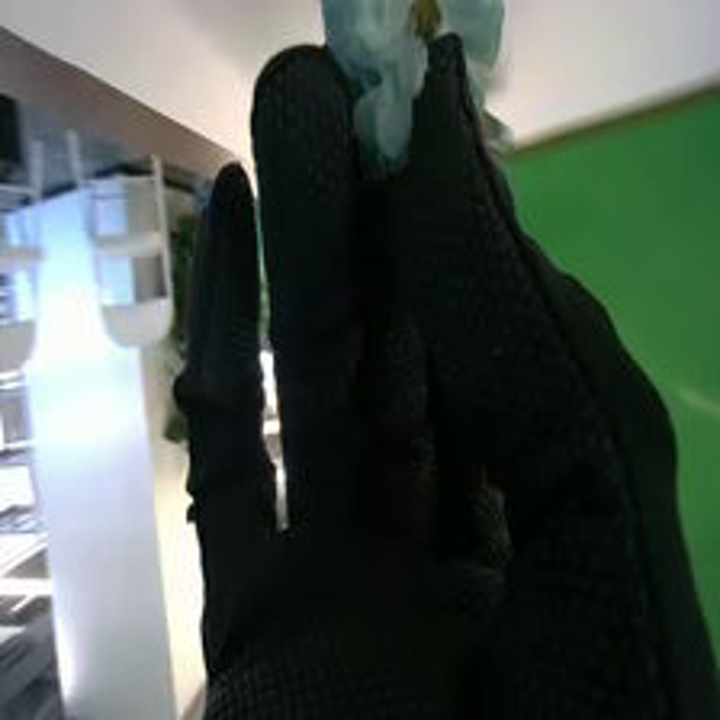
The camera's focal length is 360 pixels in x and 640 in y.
The surface at 59,544 is how far from the camera (m)? About 2.68 meters from the camera.
The surface at 159,425 is how far from the camera (m)? About 2.65 meters from the camera.
The surface at 152,409 is how far from the camera (m)? About 2.61 meters from the camera.
The surface at 126,274 is how far from the camera (m)? About 2.42 meters from the camera.
The surface at 120,435 is how far from the camera (m)? About 2.58 meters from the camera.
